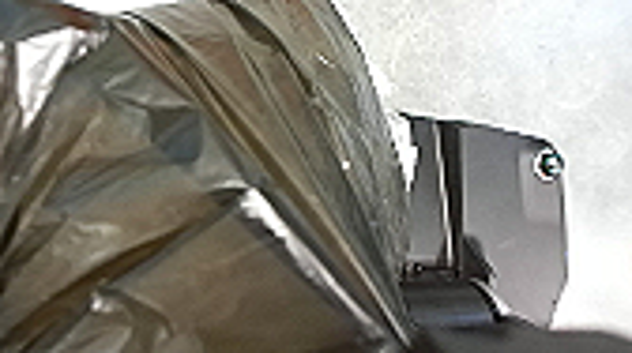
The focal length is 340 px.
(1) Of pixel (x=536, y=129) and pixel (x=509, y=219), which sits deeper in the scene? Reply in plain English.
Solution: Pixel (x=536, y=129) is further.
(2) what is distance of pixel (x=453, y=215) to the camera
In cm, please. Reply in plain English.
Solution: About 55.2cm.
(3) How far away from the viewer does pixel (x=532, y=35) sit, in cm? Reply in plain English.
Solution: Roughly 101.6cm.
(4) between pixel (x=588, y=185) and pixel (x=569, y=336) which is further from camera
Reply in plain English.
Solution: Looks like pixel (x=588, y=185).
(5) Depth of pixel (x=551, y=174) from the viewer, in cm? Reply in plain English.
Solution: I'd say 60.6cm.
